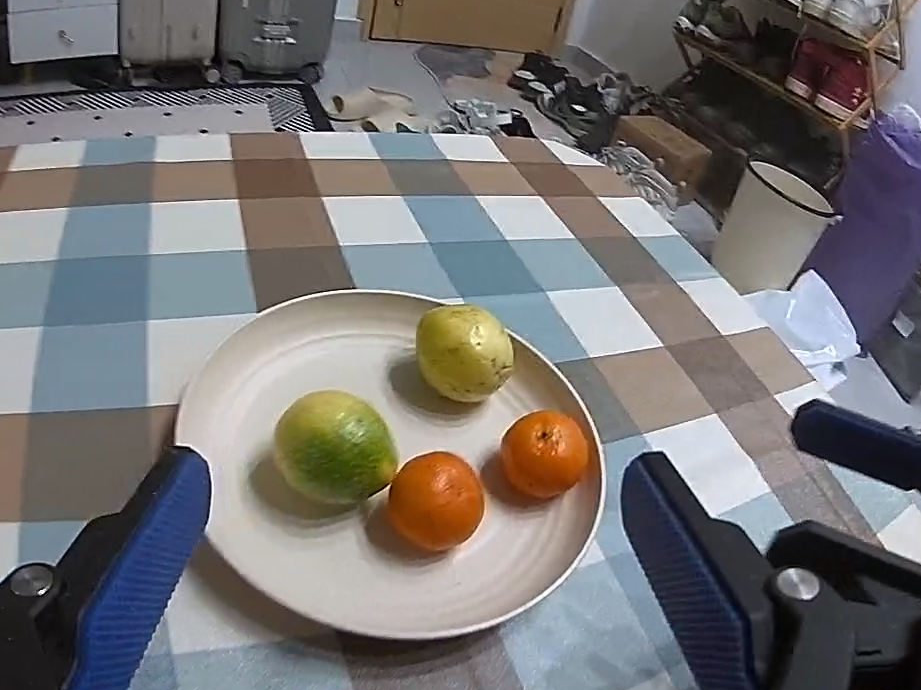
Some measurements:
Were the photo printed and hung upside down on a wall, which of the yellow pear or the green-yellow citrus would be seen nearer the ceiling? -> the green-yellow citrus
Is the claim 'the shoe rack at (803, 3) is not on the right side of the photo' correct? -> no
